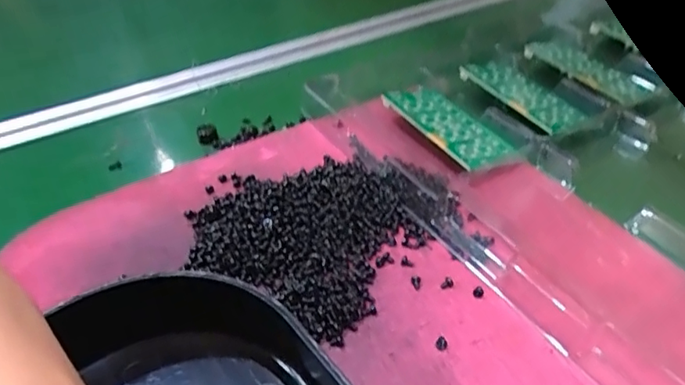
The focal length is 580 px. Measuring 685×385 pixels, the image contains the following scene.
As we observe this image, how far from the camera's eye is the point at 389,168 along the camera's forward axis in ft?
1.132

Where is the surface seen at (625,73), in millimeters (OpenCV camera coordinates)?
(207, -87, 420)

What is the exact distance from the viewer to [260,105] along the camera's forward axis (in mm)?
454

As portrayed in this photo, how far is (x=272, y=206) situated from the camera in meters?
0.319

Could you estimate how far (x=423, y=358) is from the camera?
0.256 metres

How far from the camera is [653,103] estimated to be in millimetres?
393

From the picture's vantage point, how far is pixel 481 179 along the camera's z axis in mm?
335

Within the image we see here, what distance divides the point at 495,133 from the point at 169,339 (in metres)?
0.231

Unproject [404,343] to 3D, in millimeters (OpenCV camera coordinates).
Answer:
(28, 69, 263)

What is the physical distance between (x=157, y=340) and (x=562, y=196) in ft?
0.763

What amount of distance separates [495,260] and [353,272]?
7.3 centimetres

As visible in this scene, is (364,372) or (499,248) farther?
(499,248)

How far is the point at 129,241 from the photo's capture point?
13.13 inches

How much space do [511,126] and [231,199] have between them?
0.595 feet

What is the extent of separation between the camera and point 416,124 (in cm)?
36.8

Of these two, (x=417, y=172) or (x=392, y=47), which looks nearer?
(x=417, y=172)

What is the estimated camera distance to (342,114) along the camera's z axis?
0.399 meters

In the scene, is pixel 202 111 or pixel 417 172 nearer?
pixel 417 172

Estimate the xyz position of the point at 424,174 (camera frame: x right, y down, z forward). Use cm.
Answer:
(4.9, -1.1, 34.6)

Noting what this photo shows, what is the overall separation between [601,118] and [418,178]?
0.441 ft

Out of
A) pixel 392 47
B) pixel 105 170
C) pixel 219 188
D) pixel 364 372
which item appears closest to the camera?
pixel 364 372

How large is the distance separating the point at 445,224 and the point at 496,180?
1.91 inches

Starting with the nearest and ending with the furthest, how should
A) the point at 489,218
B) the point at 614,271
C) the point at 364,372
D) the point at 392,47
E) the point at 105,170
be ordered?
the point at 364,372, the point at 614,271, the point at 489,218, the point at 105,170, the point at 392,47
